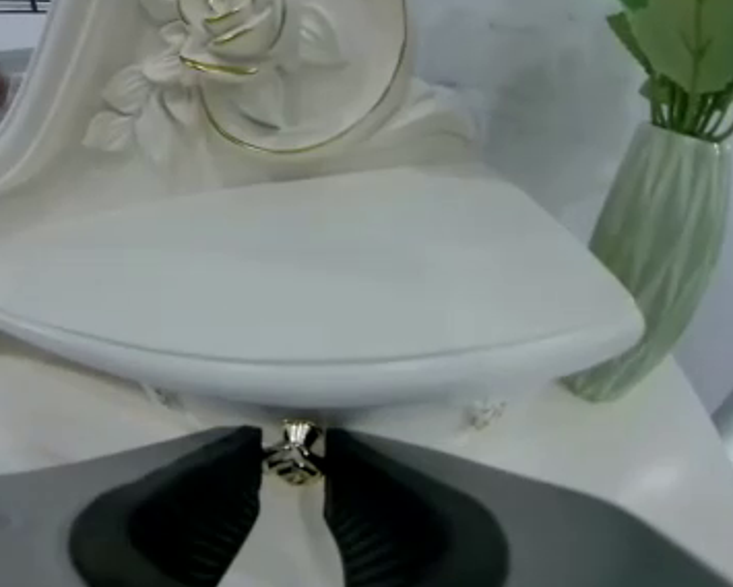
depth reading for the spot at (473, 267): 9.1 cm.
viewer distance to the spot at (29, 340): 8.1 cm.
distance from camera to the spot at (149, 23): 11.1 cm.
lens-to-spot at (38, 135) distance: 12.7 cm.
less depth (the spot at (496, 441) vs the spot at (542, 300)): The spot at (542, 300).
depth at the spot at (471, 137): 15.7 cm.
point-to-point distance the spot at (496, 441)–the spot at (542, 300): 9.3 cm.
